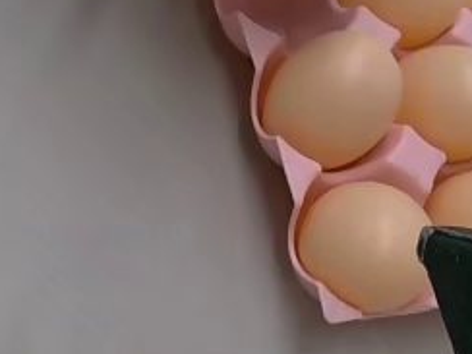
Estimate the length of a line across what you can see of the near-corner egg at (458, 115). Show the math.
Real size ~ 3.7 cm
Endpoints: (458, 47), (458, 159)
Apparent size = 159 - 47 = 112 px
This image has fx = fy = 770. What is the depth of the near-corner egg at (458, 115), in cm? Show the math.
Distance from the camera = focal length * real size / apparent size = 770 * 3.7 / 112 = 25.4 cm
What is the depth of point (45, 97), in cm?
25.1
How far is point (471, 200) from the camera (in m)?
0.234
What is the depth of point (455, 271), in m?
0.093
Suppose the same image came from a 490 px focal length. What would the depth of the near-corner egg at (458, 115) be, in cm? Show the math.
Distance from the camera = focal length * real size / apparent size = 490 * 3.7 / 112 = 16.2 cm
